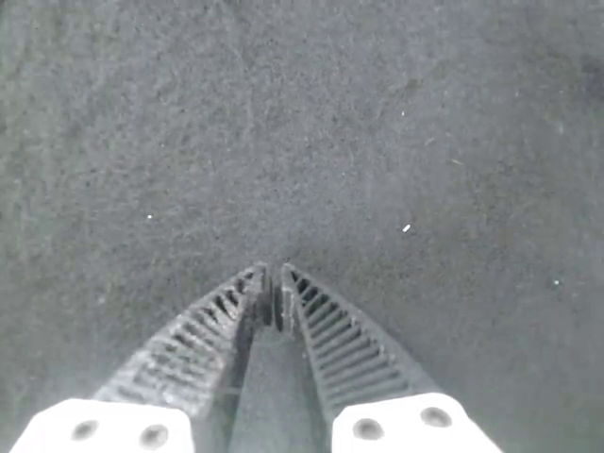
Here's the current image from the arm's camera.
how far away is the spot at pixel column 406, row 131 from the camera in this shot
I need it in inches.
Maybe 5.5 in.
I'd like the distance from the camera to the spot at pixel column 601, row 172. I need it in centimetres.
13.8 cm or so.
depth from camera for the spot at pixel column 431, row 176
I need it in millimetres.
It's roughly 138 mm from the lens.
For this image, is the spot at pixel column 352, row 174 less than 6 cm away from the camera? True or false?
false
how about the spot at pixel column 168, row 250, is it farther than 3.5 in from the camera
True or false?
true
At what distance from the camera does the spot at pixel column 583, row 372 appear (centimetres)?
Depth: 13.4 cm.
